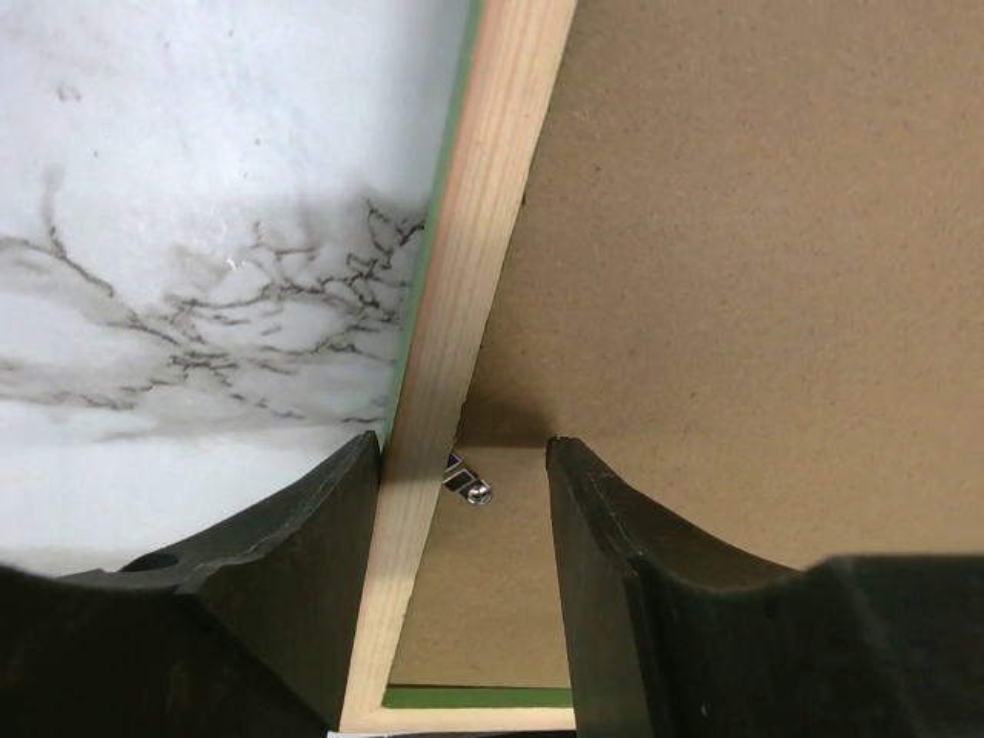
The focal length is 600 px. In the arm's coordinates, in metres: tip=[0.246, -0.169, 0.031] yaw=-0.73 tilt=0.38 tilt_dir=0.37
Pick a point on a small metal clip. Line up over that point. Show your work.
Small metal clip: at (463, 480)
Spot straight below the gripper: (465, 429)
Offset right in the picture ≈ -0.001 m
Offset up in the picture ≈ -0.017 m
Picture right, in the arm's axes = (cos(yaw), sin(yaw)) = (cos(-0.73), sin(-0.73)) = (0.745, -0.667)
Picture up, in the arm's axes = (-sin(yaw), cos(yaw)) = (0.667, 0.745)
Move = offset right · picture right + offset up · picture up = -0.001 · (0.745, -0.667) + (-0.017) · (0.667, 0.745) = (-0.012, -0.012) m
Goal = tip + move = (0.246, -0.169) + (-0.012, -0.012) = (0.234, -0.181) m
Length of the move = √((-0.012)² + (-0.012)²) = 0.017 m
Lined up already (within 0.02 m)? 0.017 < 0.02, so yes
